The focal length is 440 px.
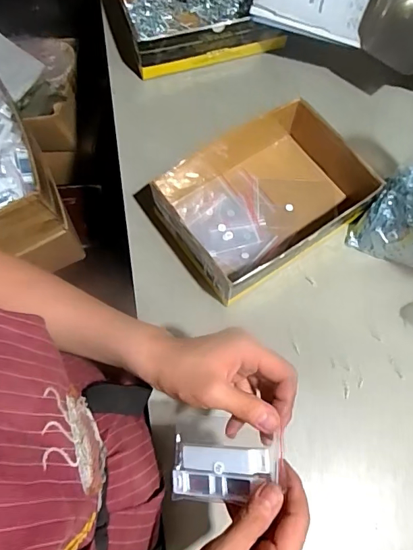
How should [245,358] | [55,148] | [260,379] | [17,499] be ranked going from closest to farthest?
[17,499] → [245,358] → [260,379] → [55,148]

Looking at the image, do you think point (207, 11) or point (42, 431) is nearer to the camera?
point (42, 431)

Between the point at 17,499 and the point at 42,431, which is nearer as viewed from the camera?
the point at 17,499

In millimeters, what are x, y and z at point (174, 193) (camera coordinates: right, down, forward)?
(-45, -113, 615)

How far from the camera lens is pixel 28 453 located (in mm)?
262

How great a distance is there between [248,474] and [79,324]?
0.630ft

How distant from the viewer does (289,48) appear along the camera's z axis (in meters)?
0.713

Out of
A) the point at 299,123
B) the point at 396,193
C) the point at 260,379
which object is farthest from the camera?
the point at 299,123

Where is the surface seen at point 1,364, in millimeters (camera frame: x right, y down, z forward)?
(-127, 56, 273)

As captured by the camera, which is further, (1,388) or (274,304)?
(274,304)

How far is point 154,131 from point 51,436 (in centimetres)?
50.7

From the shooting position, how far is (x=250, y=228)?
60.6 centimetres

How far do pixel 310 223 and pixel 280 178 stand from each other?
0.083 m

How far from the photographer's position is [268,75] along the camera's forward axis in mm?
706

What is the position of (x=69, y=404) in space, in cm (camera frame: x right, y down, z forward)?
(-9.7, 9.2, 31.2)

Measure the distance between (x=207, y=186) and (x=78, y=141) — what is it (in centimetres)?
58.7

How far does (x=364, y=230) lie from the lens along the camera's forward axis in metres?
0.587

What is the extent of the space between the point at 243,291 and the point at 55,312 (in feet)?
0.797

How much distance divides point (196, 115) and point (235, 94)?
0.071m

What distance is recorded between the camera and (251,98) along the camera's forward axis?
689mm

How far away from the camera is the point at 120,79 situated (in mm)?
702

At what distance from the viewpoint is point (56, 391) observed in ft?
0.996

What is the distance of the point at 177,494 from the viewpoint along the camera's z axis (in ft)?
1.322
